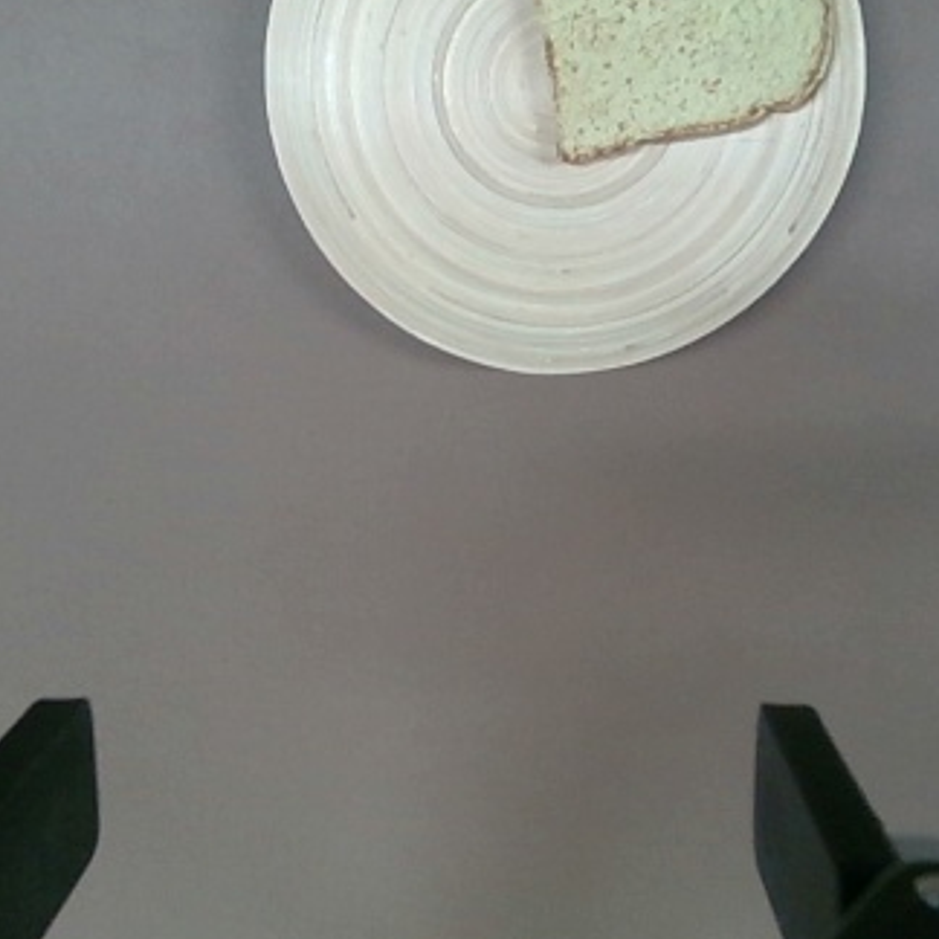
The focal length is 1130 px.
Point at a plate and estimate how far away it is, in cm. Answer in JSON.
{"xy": [523, 259], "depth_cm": 59.8}
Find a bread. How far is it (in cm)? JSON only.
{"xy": [691, 15], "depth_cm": 55.8}
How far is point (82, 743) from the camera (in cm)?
14.9
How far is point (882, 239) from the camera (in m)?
0.614
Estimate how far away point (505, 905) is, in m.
0.672
